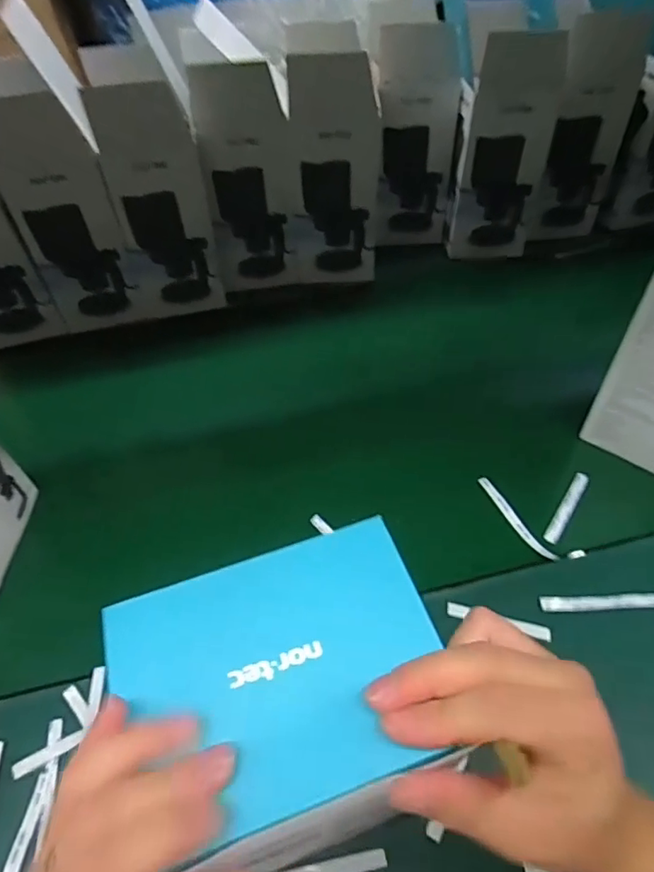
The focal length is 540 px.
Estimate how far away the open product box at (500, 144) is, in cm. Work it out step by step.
Edge pixels: (528, 31), (482, 259)
Physical size ≈ 31.8 cm
Size in the image = √((528 - 482)² + (259 - 31)²) = 233 px
Distance from the camera = focal length · physical size / size in the image = 540 · 31.8 / 233 = 73.7 cm
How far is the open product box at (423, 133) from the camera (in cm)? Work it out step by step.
Edge pixels: (419, 22), (419, 245)
Physical size ≈ 32.2 cm
Size in the image = 245 - 22 = 223 px
Distance from the camera = focal length · physical size / size in the image = 540 · 32.2 / 223 = 78.0 cm
